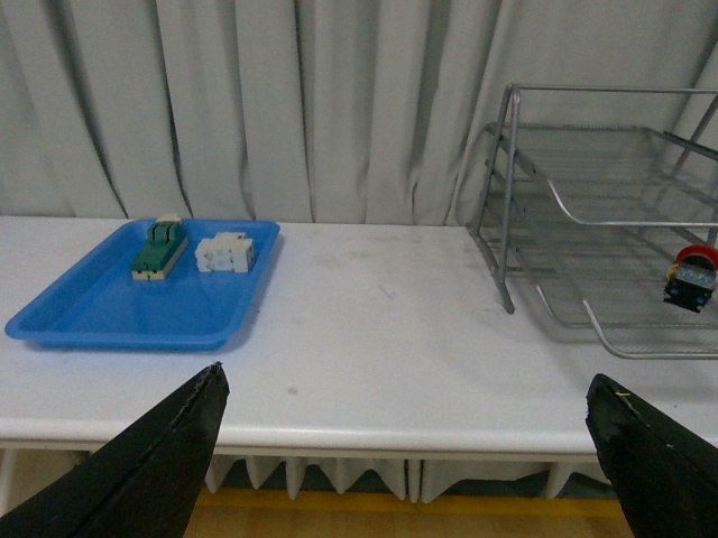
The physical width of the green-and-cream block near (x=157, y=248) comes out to 5.5cm.
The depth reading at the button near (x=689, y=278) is 42.7cm.
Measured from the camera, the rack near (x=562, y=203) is 46.0cm away.
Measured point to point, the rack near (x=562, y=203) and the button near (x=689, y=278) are 13.7cm apart.
